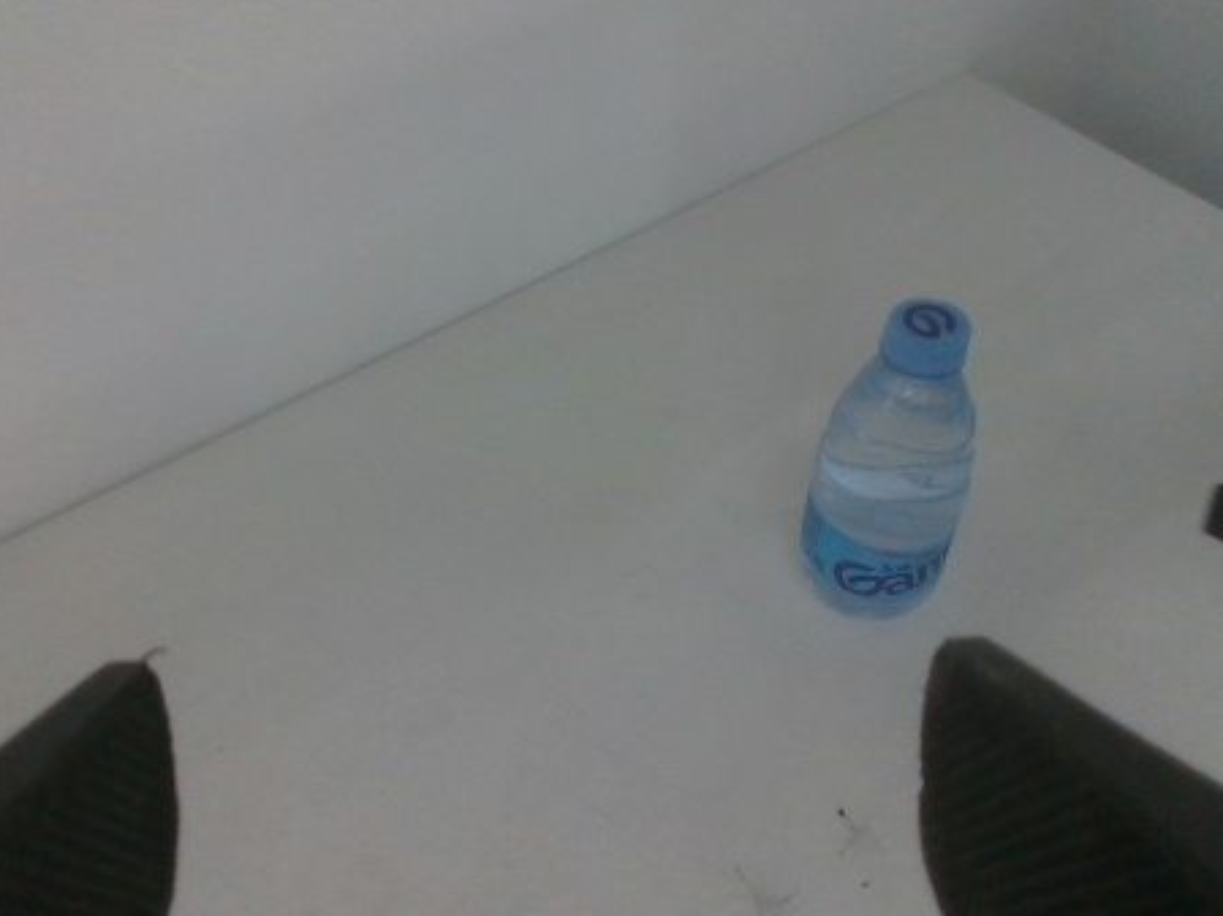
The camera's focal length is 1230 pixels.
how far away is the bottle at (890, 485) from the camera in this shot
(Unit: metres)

0.50 m

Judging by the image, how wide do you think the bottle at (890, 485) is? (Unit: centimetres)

6 cm

